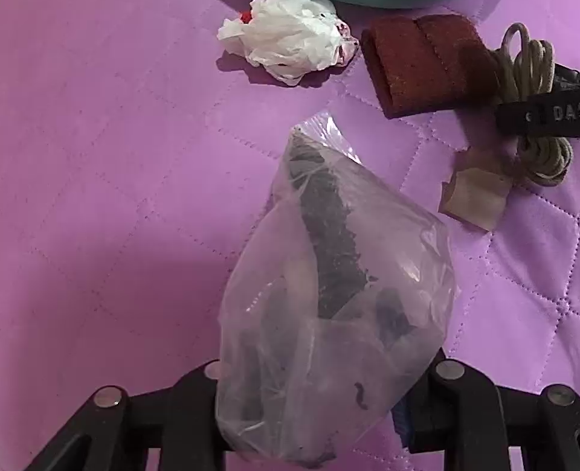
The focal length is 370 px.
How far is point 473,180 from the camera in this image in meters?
0.178

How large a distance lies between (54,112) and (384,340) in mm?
253

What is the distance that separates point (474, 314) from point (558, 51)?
0.225m

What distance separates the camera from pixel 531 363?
6.56 inches

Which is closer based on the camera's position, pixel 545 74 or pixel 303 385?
pixel 303 385

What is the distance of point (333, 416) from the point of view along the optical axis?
0.069 m

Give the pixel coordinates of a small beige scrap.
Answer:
(477,191)

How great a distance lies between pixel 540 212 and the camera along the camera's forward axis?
18.6cm

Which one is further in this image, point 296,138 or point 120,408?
point 296,138

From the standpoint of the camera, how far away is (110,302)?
183 millimetres

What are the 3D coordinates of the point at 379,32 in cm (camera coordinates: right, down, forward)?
(5.1, -11.9, 19.1)

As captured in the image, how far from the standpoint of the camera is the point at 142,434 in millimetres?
71

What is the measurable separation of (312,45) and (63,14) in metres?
0.234

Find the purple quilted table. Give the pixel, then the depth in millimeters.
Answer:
(95, 150), 203 millimeters

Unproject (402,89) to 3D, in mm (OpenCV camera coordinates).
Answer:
(61, -81, 186)

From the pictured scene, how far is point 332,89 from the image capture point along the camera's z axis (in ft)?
0.689

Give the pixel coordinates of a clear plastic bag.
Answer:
(331, 301)

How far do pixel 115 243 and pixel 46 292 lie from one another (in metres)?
0.056

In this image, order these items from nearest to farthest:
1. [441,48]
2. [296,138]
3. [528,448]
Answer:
[528,448] → [296,138] → [441,48]

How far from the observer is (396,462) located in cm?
16.0
